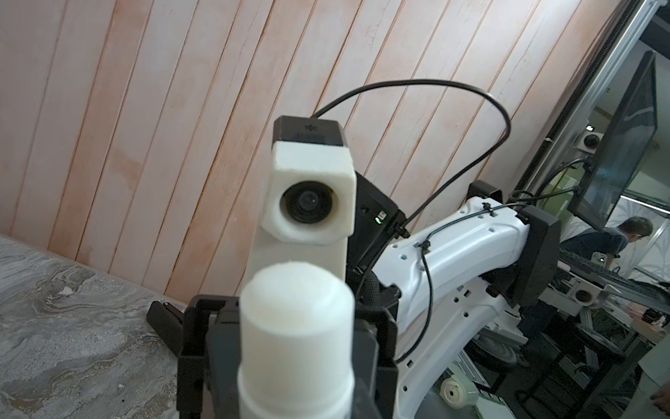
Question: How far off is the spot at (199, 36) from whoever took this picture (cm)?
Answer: The camera is 59.3 centimeters from the spot at (199, 36).

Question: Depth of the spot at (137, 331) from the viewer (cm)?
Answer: Its depth is about 54.5 centimeters.

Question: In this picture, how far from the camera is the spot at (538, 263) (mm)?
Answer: I'd estimate 405 millimeters.

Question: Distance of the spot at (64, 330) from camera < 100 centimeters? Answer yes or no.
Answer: Yes

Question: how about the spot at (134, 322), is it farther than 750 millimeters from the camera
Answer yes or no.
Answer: No

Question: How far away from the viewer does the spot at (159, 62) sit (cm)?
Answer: 59.2 centimeters or so.

